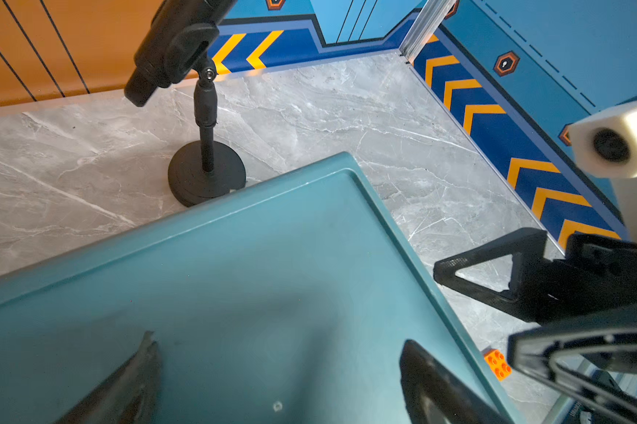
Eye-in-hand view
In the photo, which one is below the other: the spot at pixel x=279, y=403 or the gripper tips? the spot at pixel x=279, y=403
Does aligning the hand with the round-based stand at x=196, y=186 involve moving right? no
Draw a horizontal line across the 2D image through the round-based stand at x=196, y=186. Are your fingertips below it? yes
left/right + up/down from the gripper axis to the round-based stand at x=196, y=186 left by 12.5 centimetres, then down by 3.7 centimetres
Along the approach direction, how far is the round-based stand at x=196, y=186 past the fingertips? roughly 27.2 centimetres
